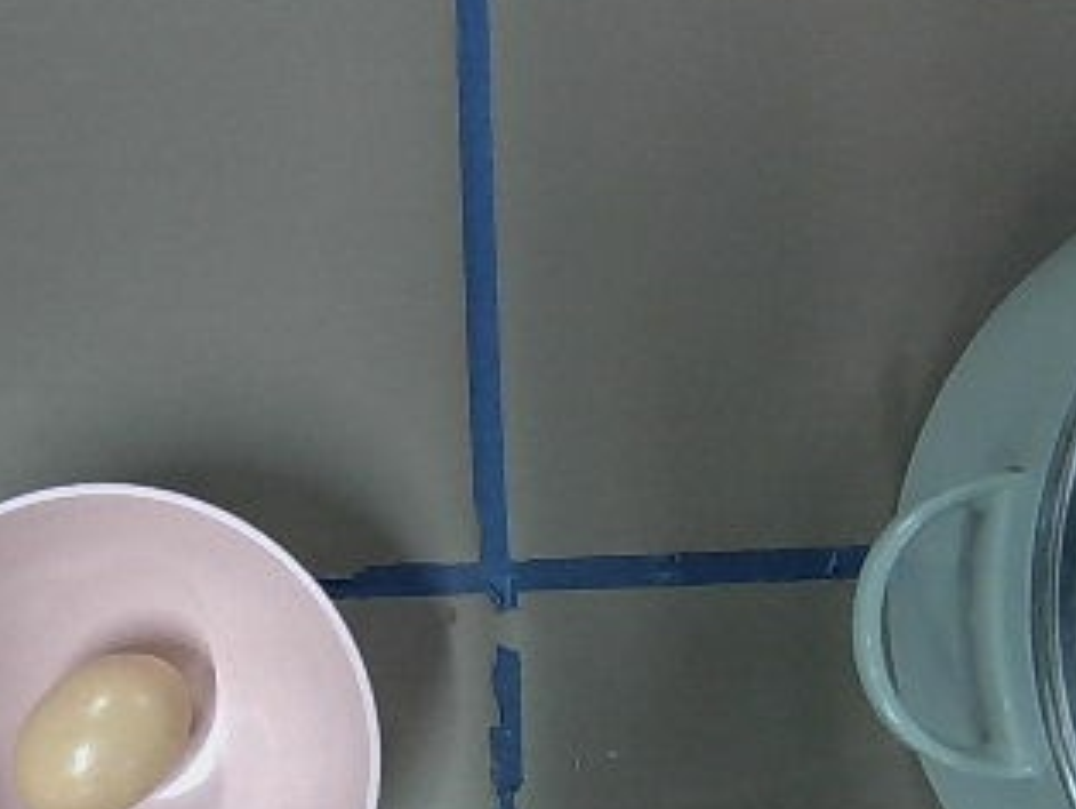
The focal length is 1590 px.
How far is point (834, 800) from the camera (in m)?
0.492
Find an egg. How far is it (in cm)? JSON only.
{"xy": [104, 738], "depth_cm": 45.5}
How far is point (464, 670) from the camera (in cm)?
49.3
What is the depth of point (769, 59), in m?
0.483
